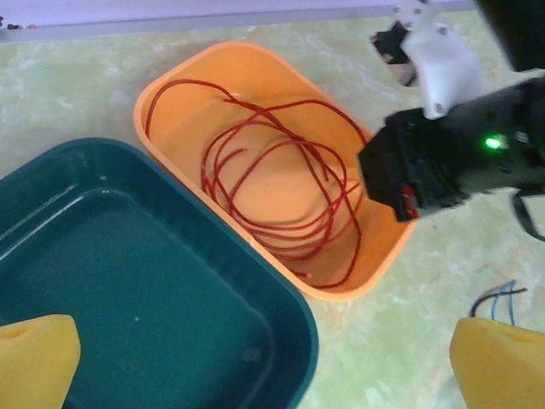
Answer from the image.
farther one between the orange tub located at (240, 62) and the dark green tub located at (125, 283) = the orange tub
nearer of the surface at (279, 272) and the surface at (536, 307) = the surface at (279, 272)
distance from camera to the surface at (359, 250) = 362 millimeters
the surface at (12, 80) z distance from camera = 349 millimeters
